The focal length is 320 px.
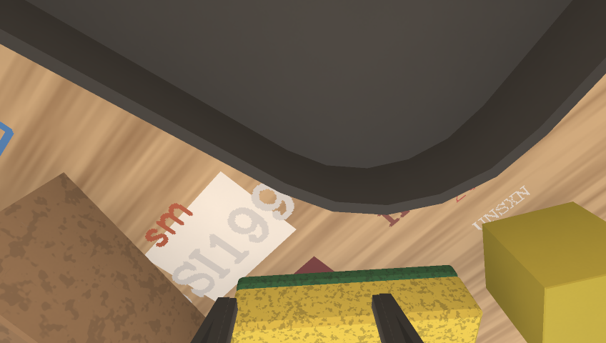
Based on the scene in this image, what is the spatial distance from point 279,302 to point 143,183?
6.7 cm

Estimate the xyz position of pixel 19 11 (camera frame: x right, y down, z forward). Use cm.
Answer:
(-7.3, -4.1, 8.1)

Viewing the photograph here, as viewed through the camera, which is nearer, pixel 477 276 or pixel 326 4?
pixel 326 4

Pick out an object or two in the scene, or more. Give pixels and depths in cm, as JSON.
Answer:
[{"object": "box", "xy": [81, 276], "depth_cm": 10.1}, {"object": "cube", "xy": [549, 273], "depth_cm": 10.0}]

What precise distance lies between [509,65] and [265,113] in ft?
0.260

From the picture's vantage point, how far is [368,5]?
0.092 metres

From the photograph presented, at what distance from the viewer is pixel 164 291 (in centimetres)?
12.9

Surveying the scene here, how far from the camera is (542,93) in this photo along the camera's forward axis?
86 millimetres

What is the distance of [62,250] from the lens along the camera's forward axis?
9.9 cm

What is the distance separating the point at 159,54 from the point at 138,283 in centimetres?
8.3

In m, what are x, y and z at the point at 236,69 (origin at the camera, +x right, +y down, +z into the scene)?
(-0.021, -0.032, 0.099)

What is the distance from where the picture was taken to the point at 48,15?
9.0 cm

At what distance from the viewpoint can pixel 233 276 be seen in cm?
13.6

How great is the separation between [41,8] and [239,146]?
0.069 m

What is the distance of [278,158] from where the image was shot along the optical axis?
9.8 cm

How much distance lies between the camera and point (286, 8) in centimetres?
9.2

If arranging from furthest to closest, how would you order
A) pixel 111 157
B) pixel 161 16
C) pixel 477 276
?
pixel 477 276
pixel 111 157
pixel 161 16

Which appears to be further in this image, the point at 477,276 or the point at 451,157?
the point at 477,276
